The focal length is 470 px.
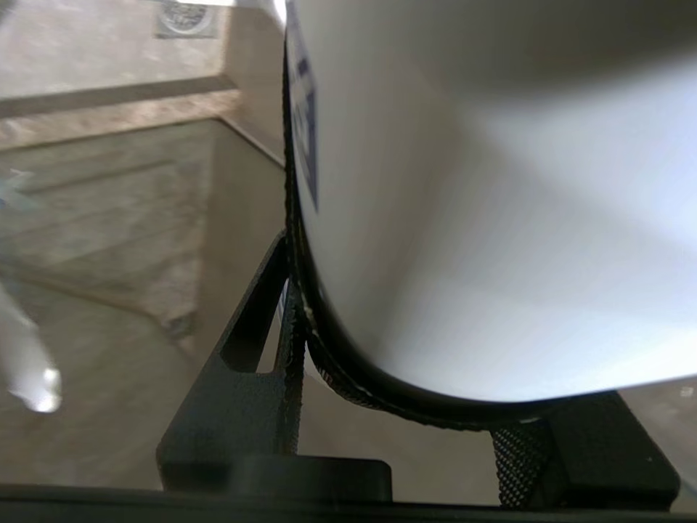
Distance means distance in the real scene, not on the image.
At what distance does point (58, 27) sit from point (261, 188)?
0.34m

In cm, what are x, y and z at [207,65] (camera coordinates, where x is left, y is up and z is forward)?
(23.9, 33.1, 78.8)

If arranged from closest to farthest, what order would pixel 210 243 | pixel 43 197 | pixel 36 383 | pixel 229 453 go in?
pixel 229 453
pixel 36 383
pixel 43 197
pixel 210 243

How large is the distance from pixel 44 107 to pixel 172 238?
330 millimetres

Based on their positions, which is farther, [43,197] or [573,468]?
[43,197]

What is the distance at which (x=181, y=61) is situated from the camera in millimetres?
747

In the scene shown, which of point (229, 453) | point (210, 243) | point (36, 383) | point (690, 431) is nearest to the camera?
point (229, 453)

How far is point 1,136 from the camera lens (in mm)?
557

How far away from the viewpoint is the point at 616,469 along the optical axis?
72mm

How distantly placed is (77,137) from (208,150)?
0.23 meters

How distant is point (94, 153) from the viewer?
66.4cm

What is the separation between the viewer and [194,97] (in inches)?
28.39

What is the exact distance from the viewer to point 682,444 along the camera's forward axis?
50.9cm

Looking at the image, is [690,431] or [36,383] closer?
[36,383]

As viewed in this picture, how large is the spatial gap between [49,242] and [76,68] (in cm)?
26.0

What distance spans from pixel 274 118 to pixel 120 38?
238mm

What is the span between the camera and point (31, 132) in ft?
1.90

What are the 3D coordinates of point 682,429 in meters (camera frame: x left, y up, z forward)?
(-0.364, -0.184, 0.505)

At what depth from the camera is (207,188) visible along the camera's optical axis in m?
0.88

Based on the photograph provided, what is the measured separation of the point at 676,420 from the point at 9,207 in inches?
34.23

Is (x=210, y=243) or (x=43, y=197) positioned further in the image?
(x=210, y=243)

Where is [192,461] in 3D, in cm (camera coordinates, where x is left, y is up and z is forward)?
(2.3, -3.0, 6.9)

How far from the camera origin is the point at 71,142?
62.8 centimetres
